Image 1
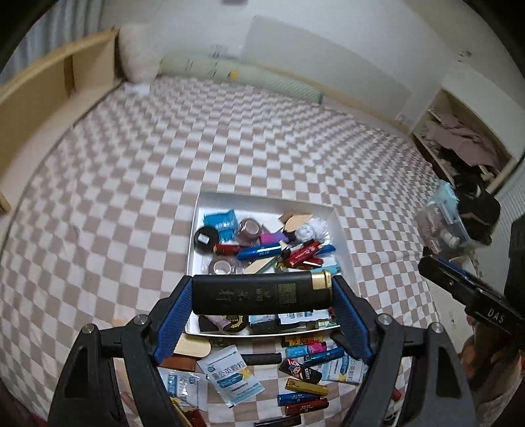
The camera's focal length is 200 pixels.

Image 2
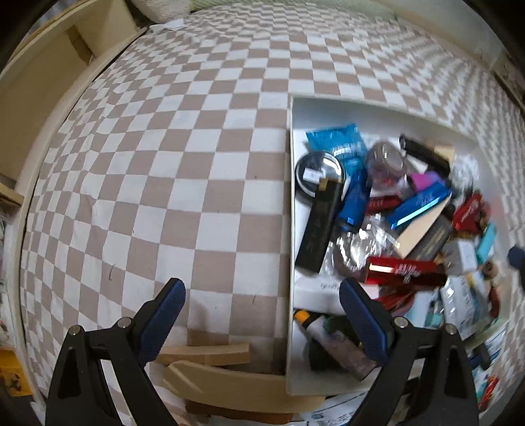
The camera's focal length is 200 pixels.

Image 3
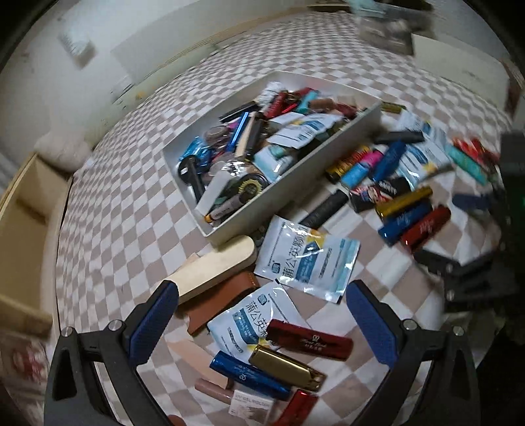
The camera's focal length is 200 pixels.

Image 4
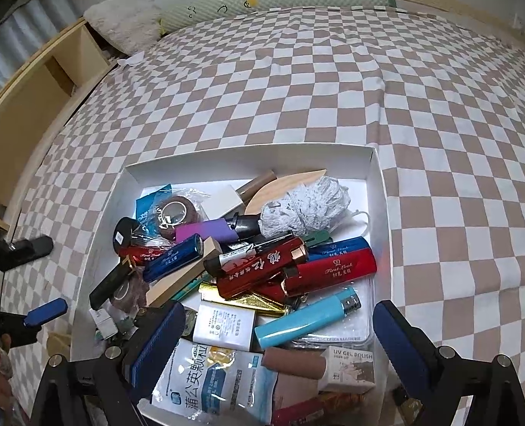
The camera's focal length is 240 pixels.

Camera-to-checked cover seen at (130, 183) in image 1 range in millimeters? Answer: The camera is 389 millimetres from the checked cover seen at (130, 183) in image 1.
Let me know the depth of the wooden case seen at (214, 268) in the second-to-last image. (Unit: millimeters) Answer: 208 millimetres or so.
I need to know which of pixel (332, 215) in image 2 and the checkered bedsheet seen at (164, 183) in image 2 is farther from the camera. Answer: the checkered bedsheet seen at (164, 183) in image 2
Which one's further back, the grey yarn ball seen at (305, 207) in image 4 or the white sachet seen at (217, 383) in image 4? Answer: The grey yarn ball is more distant.
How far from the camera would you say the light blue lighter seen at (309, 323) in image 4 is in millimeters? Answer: Depth: 155 millimetres.
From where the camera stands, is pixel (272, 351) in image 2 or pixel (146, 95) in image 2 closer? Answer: It's pixel (272, 351) in image 2.
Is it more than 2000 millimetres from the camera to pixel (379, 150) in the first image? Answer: Nope.
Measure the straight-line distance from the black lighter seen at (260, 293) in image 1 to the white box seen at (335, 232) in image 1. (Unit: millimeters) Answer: Around 385 millimetres, point to point.
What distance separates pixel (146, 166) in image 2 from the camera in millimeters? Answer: The depth is 214 millimetres.
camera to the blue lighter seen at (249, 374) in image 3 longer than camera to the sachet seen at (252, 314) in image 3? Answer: Nope.
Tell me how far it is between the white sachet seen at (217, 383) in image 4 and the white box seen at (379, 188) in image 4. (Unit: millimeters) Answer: Roughly 207 millimetres in a straight line.
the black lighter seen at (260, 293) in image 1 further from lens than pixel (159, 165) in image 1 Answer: Nope.
